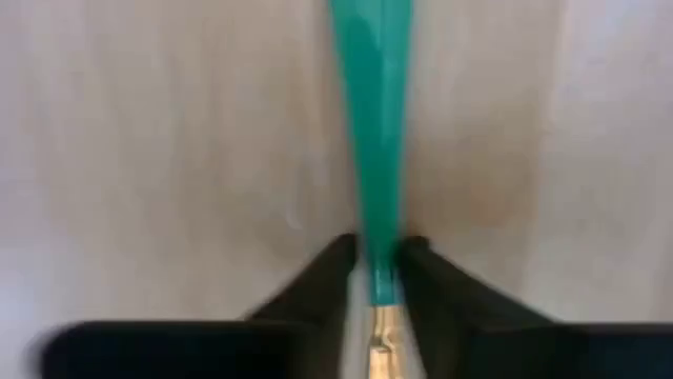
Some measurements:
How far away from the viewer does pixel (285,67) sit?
Approx. 3.2 in.

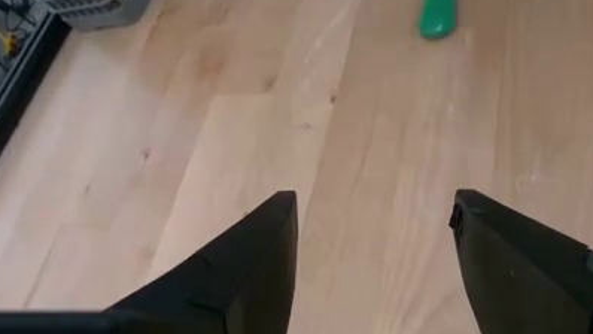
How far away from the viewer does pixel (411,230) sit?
Approx. 9.1 in.

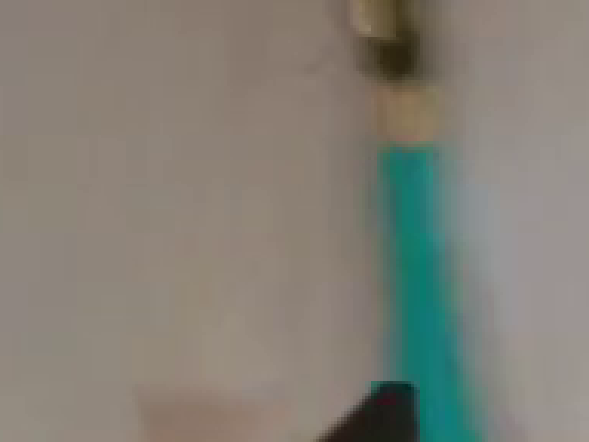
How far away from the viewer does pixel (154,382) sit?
Approx. 7.2 in.

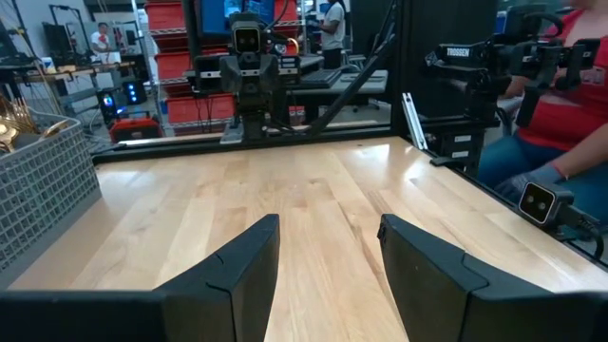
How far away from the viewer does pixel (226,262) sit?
Approx. 2.7 in.

